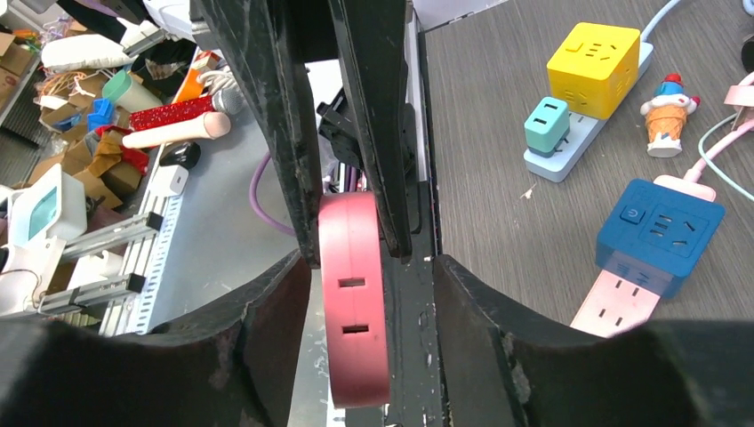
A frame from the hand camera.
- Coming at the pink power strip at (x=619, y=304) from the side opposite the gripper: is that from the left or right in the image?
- right
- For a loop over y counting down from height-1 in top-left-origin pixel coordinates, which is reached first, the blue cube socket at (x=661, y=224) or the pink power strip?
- the pink power strip
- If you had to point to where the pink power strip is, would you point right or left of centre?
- right
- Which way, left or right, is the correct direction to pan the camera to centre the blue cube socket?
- right
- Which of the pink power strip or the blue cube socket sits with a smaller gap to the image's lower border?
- the pink power strip
